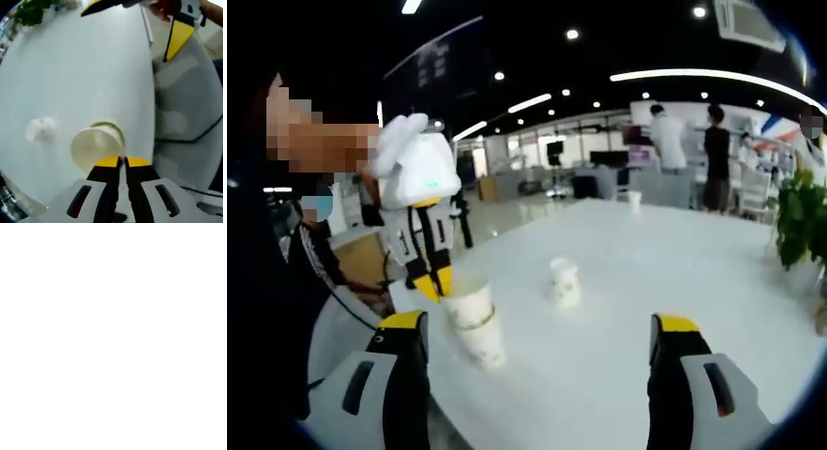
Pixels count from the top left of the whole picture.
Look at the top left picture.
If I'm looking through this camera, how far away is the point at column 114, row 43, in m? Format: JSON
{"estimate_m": 0.282}
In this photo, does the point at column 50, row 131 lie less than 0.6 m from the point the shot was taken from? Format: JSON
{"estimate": true}
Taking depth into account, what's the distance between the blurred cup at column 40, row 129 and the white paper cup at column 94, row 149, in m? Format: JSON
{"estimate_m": 0.192}
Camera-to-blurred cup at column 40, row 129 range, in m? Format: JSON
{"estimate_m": 0.205}
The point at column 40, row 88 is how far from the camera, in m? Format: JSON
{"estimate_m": 0.282}
